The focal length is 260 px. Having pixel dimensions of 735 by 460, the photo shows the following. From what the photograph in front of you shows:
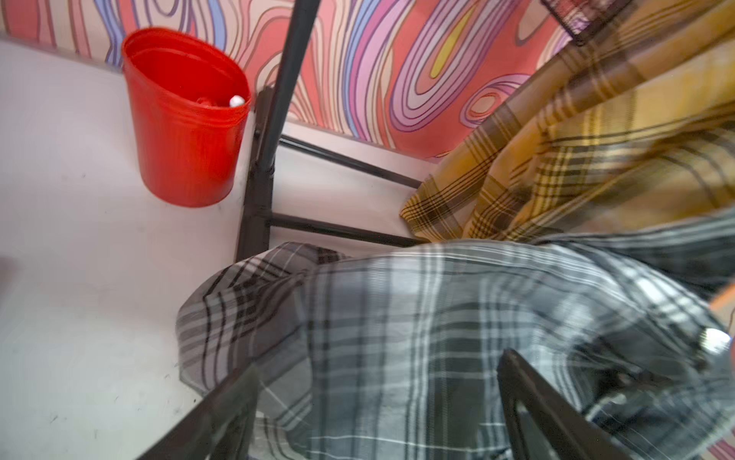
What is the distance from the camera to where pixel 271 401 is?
0.136 metres

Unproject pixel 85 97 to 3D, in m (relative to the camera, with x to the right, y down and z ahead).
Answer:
(-0.375, -0.160, 0.339)

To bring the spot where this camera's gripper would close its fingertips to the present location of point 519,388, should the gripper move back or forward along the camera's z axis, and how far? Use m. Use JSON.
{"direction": "back", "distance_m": 0.019}

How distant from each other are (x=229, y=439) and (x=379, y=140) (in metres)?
0.666

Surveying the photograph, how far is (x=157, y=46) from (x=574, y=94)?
18.73 inches

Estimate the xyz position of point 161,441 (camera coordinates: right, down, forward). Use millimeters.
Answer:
(-49, 47, 60)

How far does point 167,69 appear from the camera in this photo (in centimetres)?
28.2

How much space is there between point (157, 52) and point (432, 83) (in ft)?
1.663

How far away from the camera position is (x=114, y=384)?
0.227 meters

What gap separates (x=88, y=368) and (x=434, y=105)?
0.703 metres

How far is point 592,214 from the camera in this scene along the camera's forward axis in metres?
0.257

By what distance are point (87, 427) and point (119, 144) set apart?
0.296 m

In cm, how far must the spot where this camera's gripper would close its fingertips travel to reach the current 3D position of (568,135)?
27.4

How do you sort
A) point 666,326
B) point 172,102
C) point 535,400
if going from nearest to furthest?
point 535,400 < point 666,326 < point 172,102

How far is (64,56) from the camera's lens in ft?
1.201

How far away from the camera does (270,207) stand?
1.193ft

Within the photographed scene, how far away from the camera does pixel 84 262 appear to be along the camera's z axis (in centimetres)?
25.7

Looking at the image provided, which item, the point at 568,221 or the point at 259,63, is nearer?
the point at 568,221

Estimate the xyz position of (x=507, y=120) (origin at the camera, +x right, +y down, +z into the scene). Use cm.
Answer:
(26.6, -19.1, 49.5)

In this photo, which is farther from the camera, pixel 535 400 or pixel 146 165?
pixel 146 165

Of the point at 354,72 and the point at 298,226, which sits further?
the point at 354,72

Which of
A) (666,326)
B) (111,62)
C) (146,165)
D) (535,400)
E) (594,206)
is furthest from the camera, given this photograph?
(111,62)

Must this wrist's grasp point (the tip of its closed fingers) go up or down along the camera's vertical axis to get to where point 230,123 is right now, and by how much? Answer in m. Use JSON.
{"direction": "up", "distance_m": 0.150}

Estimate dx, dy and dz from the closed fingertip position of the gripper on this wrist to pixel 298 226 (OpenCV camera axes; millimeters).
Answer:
(-102, -51, 277)

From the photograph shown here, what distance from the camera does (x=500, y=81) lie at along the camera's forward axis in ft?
2.080

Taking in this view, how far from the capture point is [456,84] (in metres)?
0.606
